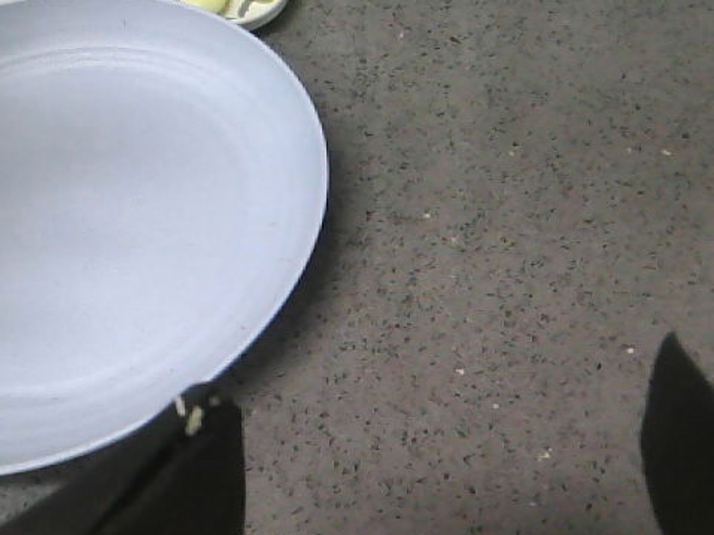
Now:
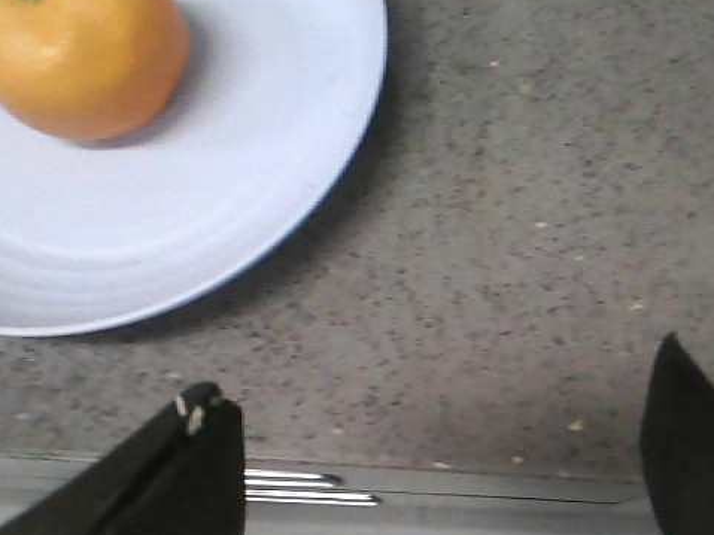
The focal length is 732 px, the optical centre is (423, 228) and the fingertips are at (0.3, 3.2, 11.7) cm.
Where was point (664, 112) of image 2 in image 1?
[578, 268]
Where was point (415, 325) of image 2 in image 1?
[332, 471]
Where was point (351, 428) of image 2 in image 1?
out of view
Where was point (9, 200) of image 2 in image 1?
out of view
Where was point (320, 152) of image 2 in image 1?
[255, 295]
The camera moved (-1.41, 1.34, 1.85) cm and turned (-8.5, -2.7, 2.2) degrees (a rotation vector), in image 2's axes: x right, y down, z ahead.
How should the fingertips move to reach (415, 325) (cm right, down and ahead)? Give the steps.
In image 1: (332, 471)
Lens distortion: small
With the camera's turn undone = (332, 471) rotated by (8.5, 2.7, -2.2) degrees = (377, 357)
Disparity in x = 377 - 415 = -38 px
Pixels from centre = 377 - 423 = -46 px
Depth = (focal length · move right - pixels from centre · move ahead) / disparity = (732 · (-1.41) - (-46) · 1.85) / (-38) = (-1032.12 - (-85.1)) / (-38) = -947.02 / (-38) = 24.9 cm
Right of the camera = (x - centre x) · depth / focal length = (415 - 423) · 24.9 / 732 = -0.3 cm
Down from the camera = (y - centre y) · depth / focal length = (325 - 228) · 24.9 / 732 = 3.3 cm
From the fingertips = (right, down, depth) - fingertips = (-0.3, 3.3, 24.9) - (0.3, 3.2, 11.7) = (-0.6, 0.1, 13.2) cm
If I closed now, would that point be between the fingertips? no
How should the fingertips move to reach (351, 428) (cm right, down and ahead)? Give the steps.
In image 1: out of view, so can't triangulate
Depth by eye ≈ 24.5 cm
Right of the camera = (x - centre x) · depth / focal length = (351 - 423) · 24.5 / 732 = -2.4 cm
Down from the camera = (y - centre y) · depth / focal length = (428 - 228) · 24.5 / 732 = 6.7 cm
From the fingertips = (right, down, depth) - fingertips = (-2.4, 6.7, 24.5) - (0.3, 3.2, 11.7) = (-2.7, 3.5, 12.8) cm
If I closed now, would that point be between the fingertips? no
